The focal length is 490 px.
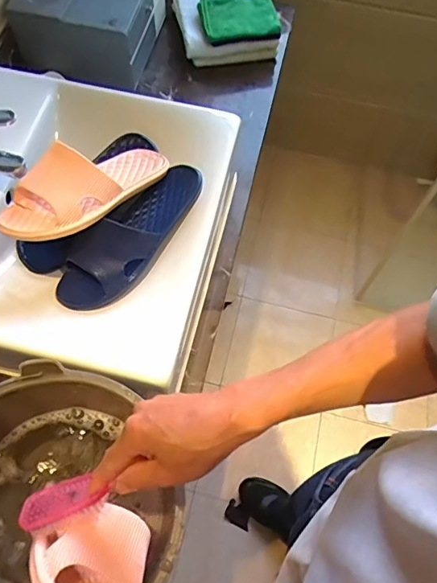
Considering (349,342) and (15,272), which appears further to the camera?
(15,272)

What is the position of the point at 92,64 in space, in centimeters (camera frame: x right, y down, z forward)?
(-21.8, -39.3, 85.1)

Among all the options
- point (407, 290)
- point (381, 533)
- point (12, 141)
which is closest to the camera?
point (381, 533)

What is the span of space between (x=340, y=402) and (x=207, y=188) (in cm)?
44.4

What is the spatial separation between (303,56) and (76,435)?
1.055 meters

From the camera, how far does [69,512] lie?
17.34 inches

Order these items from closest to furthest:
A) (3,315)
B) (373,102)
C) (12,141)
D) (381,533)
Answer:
(381,533)
(3,315)
(12,141)
(373,102)

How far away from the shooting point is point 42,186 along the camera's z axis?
0.620 m

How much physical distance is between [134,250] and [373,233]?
1.187 metres

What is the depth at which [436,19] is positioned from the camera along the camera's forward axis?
98.5 cm

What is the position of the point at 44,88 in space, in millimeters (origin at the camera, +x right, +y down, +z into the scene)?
(-257, -300, 723)

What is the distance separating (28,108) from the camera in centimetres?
72.7

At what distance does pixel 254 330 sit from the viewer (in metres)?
1.516

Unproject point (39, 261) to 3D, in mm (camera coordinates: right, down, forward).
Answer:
(-272, -45, 733)

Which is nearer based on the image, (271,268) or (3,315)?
(3,315)

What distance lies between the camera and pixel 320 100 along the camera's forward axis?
1348mm

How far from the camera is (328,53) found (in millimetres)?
1183

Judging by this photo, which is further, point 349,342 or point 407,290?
point 407,290

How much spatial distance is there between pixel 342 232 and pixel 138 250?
110.3 centimetres

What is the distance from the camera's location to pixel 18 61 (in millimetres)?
857

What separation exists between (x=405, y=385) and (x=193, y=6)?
2.531 feet

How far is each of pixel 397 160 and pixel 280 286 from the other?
51.9cm

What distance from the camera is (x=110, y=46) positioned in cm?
81.4
